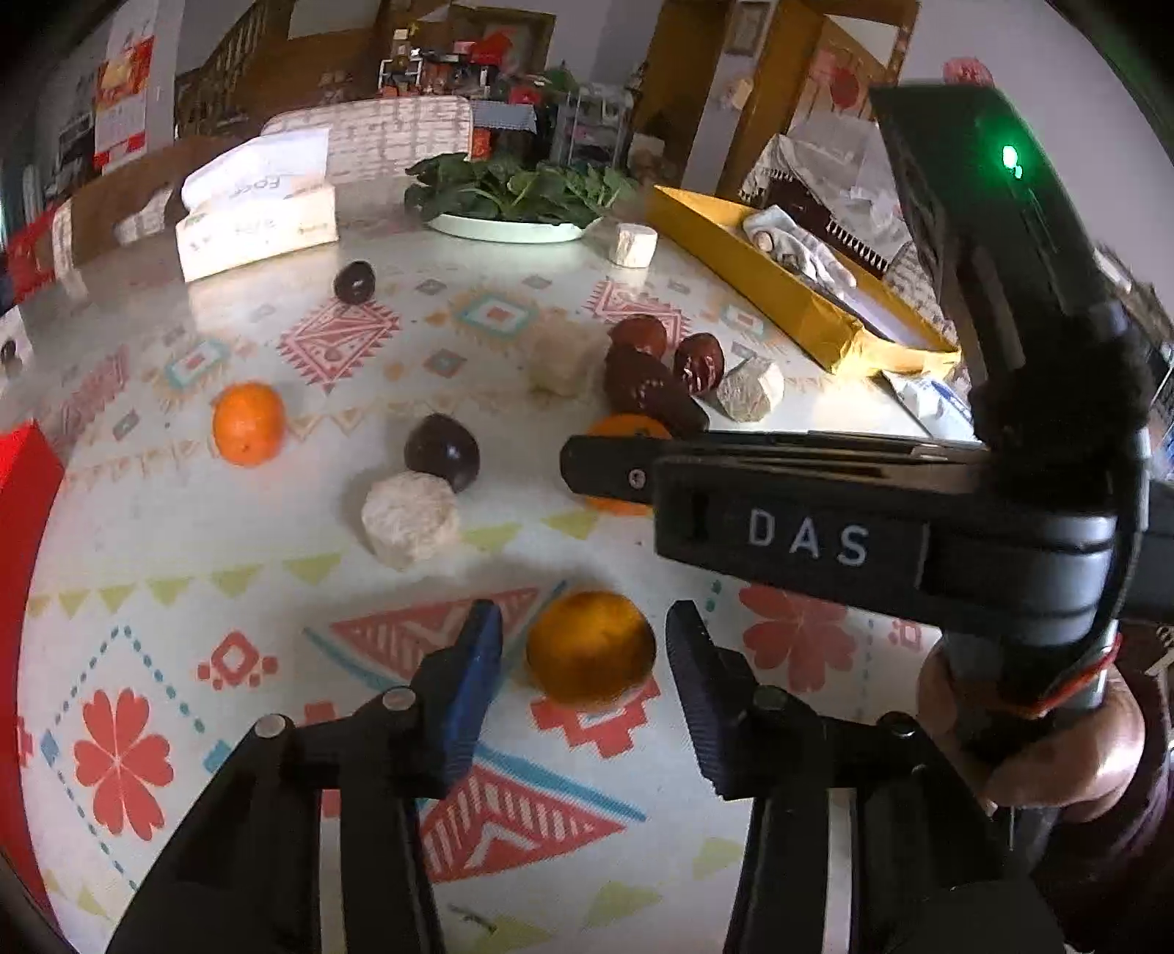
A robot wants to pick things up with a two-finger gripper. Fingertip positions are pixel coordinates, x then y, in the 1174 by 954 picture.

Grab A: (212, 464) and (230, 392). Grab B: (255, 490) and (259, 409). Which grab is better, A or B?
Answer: B

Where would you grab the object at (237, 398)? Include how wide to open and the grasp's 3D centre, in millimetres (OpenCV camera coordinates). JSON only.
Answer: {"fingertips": [[209, 494], [302, 402]], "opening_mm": 55, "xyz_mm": [-124, -19, 138]}

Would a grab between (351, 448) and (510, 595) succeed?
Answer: Yes

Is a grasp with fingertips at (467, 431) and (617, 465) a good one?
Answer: No

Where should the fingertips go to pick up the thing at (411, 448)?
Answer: [[355, 485], [500, 518]]

